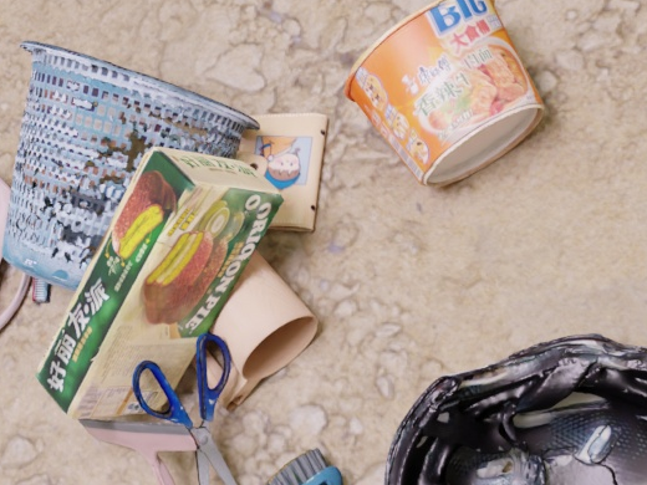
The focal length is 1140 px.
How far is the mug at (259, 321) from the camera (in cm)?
103.2
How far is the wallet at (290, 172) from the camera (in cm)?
108.1
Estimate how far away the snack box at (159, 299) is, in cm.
95.7
